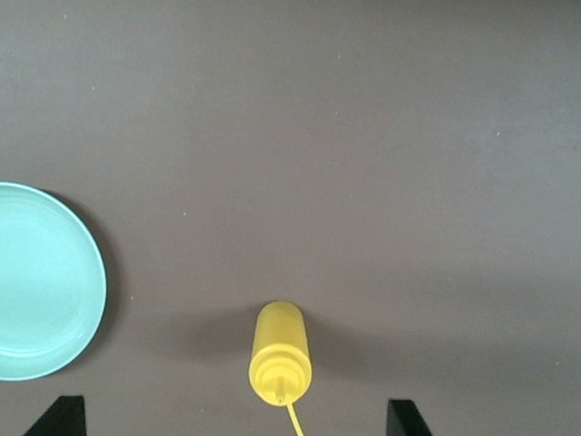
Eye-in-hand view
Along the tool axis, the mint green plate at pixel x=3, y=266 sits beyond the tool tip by 35.4 centimeters.
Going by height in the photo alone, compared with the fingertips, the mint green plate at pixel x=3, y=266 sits higher.
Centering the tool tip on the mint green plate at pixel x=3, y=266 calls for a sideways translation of 25.9 centimeters to the left.
